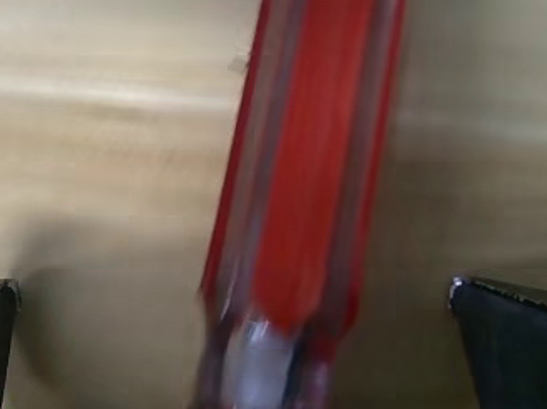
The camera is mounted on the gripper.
In camera coordinates, the screwdriver located at (301, 201) has a depth of 9.0 centimeters.
In this photo, of pixel (301, 197) and pixel (196, 72), the more distant one is pixel (196, 72).
From where the picture was taken, pixel (193, 47) is about 12.1 centimeters away.
The extra depth of pixel (181, 35) over pixel (318, 316) is 3.3 centimeters.
Ranking pixel (223, 384) and pixel (174, 139) by depth, the farther comes out as pixel (174, 139).
